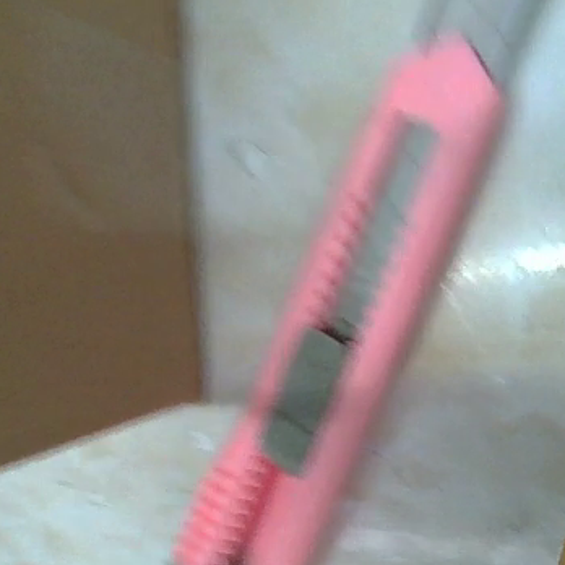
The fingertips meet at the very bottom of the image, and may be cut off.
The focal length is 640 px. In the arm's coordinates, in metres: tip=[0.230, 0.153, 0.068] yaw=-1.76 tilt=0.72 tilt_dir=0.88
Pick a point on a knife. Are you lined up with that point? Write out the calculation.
Knife: pixel (351, 345)
Spot straight below the gripper: (417, 447)
Error right in the image ≈ -0.014 m
Error up in the image ≈ 0.023 m
Image right, in the arm's axes = (cos(yaw), sin(yaw)) = (cos(-1.76), sin(-1.76)) = (-0.188, -0.982)
Image up, in the arm's axes = (-sin(yaw), cos(yaw)) = (0.982, -0.188)
Move = error right × image right + error up × image up = -0.014 × (-0.188, -0.982) + 0.023 × (0.982, -0.188) = (0.025, 0.009) m
Target = tip + move = (0.230, 0.153) + (0.025, 0.009) = (0.255, 0.162) m
Distance to move = √(0.025² + 0.009²) = 0.027 m
Lined up (within 0.02 m)? 0.027 ≥ 0.02, so no
